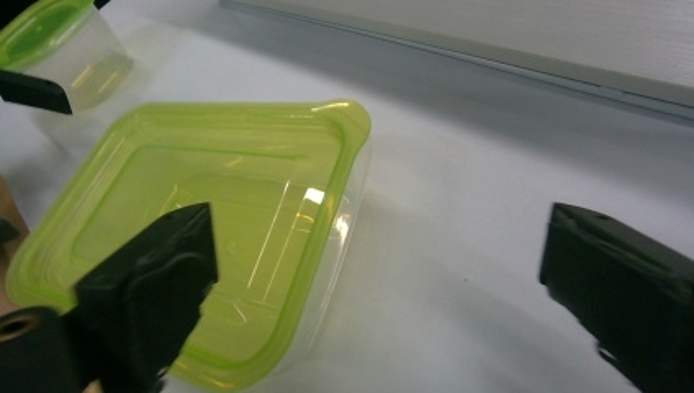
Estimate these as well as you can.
### How far back from the point at (496, 292) is the point at (43, 207) along the optical axis in mm?
120

### Determine whether the point at (401, 367) or the point at (504, 84) is closer to the camera.
point at (401, 367)

### What's the range from the camera to the point at (383, 99) in mm?
210

